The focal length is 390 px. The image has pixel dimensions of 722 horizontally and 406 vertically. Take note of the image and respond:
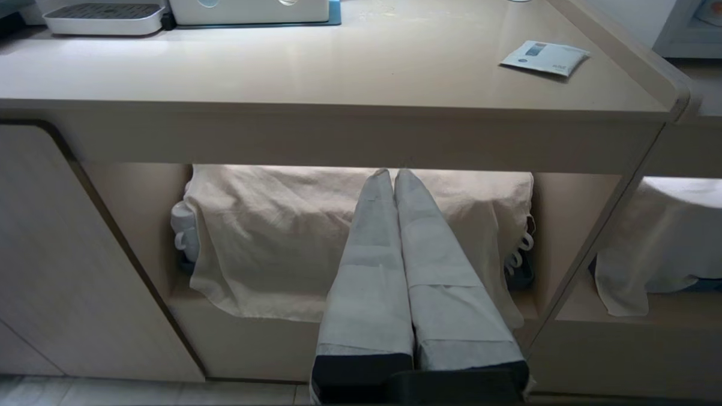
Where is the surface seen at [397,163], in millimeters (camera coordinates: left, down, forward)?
(-50, -55, 553)

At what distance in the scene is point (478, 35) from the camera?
2.234ft

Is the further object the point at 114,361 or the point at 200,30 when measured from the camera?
the point at 114,361

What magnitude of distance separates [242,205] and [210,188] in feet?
0.305

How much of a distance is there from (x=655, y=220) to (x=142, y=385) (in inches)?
53.25

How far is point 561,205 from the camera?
0.745 metres

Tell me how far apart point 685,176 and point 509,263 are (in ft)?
1.213

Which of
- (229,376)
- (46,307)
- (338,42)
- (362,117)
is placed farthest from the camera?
(229,376)

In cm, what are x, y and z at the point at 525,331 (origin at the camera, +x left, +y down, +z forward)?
(-36.2, 28.5, 86.0)

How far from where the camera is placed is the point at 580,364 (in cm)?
95.7

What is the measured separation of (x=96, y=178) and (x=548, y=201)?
2.713 ft

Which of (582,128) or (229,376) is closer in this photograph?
(582,128)

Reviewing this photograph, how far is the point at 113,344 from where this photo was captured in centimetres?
96.8

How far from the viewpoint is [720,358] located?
0.900 meters

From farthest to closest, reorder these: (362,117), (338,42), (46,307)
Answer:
(46,307)
(338,42)
(362,117)

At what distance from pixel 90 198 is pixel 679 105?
845 millimetres

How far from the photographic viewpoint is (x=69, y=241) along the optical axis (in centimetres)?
70.6

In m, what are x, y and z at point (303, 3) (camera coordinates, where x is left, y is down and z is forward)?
(0.101, -0.353, 0.693)

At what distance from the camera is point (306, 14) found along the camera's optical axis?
0.706 m

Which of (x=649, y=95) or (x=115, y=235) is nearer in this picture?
(x=649, y=95)

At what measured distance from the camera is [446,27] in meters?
0.708

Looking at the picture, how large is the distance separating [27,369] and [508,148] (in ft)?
4.613

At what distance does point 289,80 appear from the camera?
0.547 m
